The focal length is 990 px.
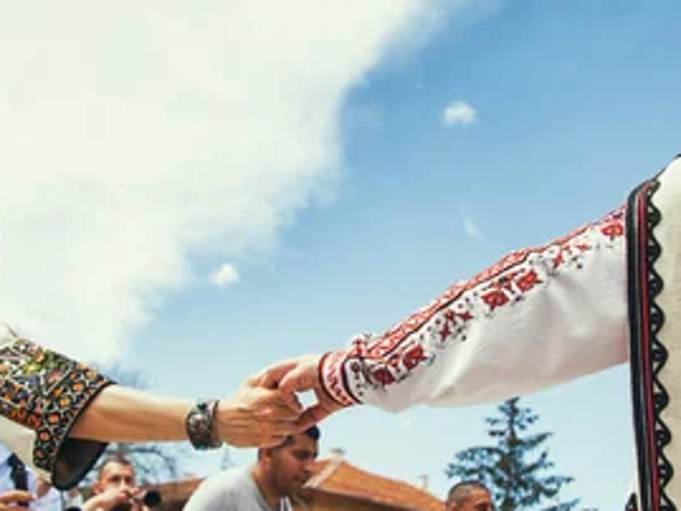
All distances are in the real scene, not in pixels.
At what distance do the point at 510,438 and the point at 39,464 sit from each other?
182 ft

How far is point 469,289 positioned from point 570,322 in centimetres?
22

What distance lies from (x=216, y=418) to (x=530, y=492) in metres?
54.2

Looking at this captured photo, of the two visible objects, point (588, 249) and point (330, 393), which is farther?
point (330, 393)

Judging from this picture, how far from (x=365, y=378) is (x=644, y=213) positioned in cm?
69

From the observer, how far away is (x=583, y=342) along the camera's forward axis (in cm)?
190

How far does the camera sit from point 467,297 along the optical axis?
1.98 meters

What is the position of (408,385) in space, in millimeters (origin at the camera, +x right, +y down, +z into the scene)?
(142, 273, 2060)

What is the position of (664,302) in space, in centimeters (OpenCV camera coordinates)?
(57, 8, 177)

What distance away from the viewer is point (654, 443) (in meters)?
1.73

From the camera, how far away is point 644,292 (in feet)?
5.87

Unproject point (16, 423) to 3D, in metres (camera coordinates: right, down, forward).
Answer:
(-0.74, 0.39, 2.24)

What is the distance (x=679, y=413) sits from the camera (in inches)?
67.6

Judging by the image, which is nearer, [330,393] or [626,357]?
[626,357]

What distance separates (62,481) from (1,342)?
0.37m

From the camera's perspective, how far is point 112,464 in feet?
23.0

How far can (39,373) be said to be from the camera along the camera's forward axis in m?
2.29

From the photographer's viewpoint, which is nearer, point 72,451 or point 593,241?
point 593,241

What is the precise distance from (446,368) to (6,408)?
3.36 feet

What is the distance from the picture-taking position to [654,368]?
1.75 m

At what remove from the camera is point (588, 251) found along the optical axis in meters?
1.88
